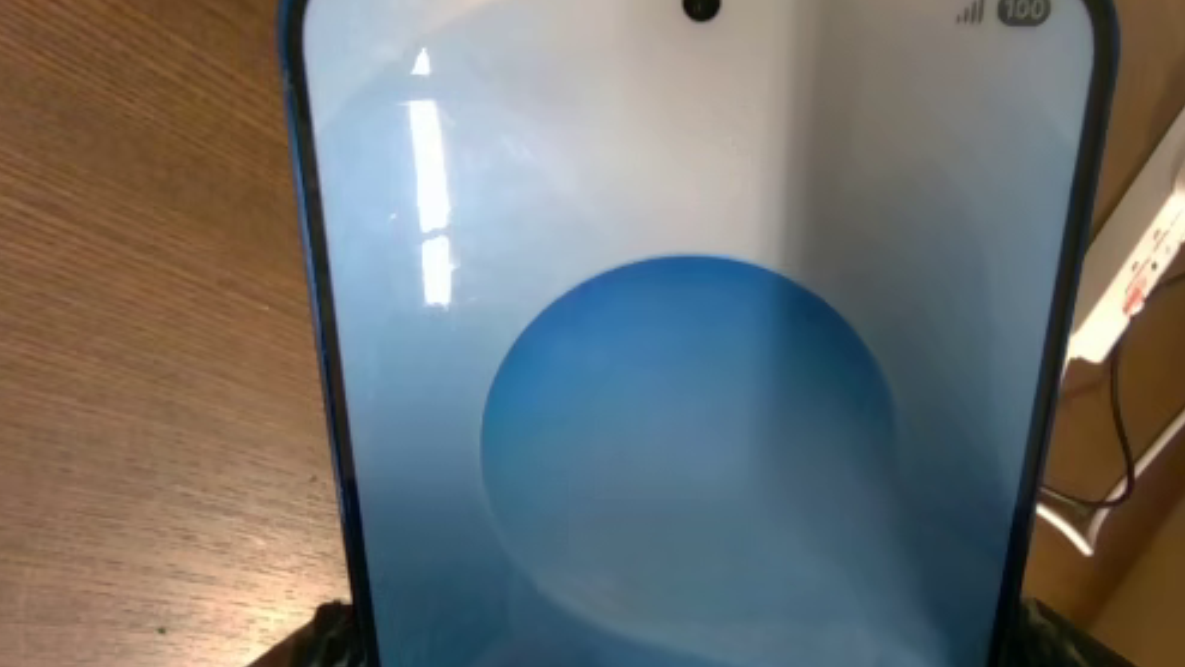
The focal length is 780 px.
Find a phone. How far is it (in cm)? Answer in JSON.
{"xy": [699, 169], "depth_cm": 7.4}
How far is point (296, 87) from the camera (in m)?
0.071
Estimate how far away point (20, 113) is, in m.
0.177
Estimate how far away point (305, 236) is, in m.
0.075
